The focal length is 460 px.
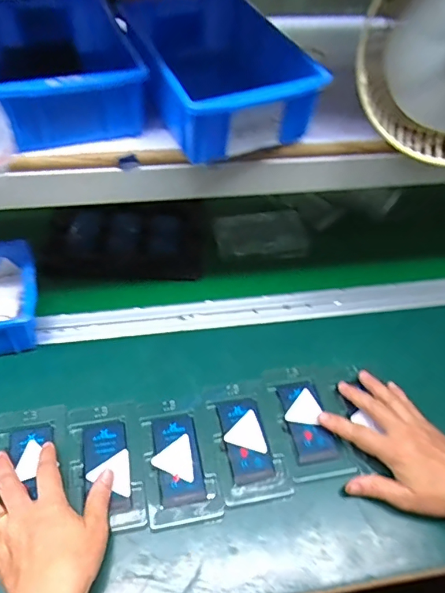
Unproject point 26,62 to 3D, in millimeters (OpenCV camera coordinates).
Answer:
(-216, -258, 505)

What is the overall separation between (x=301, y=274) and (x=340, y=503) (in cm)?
31.3

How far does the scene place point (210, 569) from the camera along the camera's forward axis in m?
0.416

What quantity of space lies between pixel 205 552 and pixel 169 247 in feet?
1.281

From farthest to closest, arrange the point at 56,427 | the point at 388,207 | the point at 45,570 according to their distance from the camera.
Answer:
1. the point at 388,207
2. the point at 56,427
3. the point at 45,570

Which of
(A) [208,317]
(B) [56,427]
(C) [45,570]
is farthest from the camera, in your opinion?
(A) [208,317]

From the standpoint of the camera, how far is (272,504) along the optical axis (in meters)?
0.452

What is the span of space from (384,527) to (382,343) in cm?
23.5

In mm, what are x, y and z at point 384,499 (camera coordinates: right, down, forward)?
(158, 199, 456)

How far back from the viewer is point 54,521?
0.385 metres

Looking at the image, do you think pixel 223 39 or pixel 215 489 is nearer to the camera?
pixel 215 489

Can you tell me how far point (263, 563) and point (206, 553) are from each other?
0.176 ft

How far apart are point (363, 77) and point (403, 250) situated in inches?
24.76

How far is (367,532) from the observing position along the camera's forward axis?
44.8 cm

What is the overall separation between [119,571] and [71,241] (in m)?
0.412

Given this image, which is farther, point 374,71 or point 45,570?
point 374,71

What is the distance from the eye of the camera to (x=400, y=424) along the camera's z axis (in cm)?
48.4

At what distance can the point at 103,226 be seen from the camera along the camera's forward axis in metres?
0.660

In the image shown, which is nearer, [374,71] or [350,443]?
[374,71]

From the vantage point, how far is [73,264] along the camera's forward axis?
0.620 metres

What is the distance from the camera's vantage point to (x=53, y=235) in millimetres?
636

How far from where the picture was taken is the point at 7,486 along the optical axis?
1.341 feet

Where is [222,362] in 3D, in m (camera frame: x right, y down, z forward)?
(-0.001, 0.079, 0.554)
